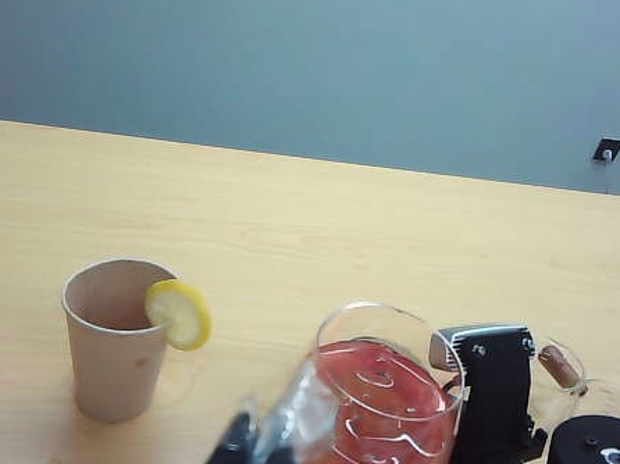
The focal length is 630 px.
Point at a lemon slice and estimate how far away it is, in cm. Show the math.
Pixel: (174, 303)
Edge pixels: (154, 283), (205, 341)
Size in the image = sqrt((205 - 154)^2 + (341 - 283)^2) = 77 px
Physical size: about 4.9 cm
Depth = focal length * physical size / size in the image = 630 * 4.9 / 77 = 40.1 cm
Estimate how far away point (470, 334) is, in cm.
36.5
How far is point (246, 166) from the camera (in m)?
0.79
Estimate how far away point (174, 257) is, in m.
0.60
